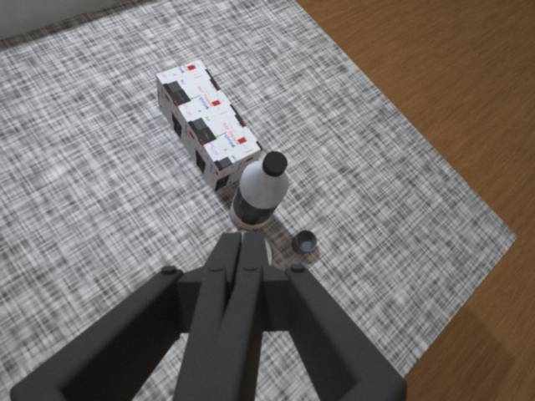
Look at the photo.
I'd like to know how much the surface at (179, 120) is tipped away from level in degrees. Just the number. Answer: 90
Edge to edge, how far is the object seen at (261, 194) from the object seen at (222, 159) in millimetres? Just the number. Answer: 30
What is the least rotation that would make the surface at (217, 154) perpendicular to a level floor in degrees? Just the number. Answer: 90
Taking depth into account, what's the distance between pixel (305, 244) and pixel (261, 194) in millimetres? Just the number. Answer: 182
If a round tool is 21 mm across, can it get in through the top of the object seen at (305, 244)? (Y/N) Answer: Y
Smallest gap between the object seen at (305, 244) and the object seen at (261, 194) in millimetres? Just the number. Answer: 54
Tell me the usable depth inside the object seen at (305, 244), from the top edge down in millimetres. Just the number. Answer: 25
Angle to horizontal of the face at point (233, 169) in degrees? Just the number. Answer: 90
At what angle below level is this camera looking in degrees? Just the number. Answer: 64
